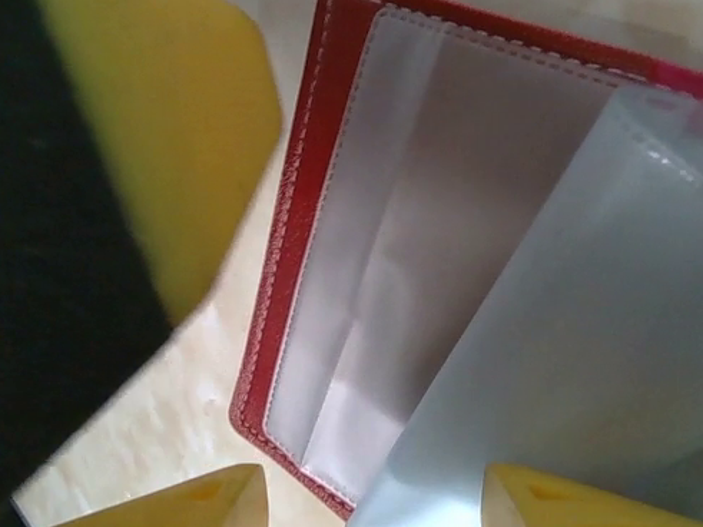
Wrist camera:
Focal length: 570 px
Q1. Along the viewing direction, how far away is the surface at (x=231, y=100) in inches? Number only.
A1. 2.5

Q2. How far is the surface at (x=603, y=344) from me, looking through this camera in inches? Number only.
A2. 3.1

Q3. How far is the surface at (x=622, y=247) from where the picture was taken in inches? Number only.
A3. 3.0

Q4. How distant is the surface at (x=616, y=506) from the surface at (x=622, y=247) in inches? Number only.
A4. 1.4

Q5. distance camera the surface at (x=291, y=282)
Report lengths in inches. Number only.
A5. 5.0

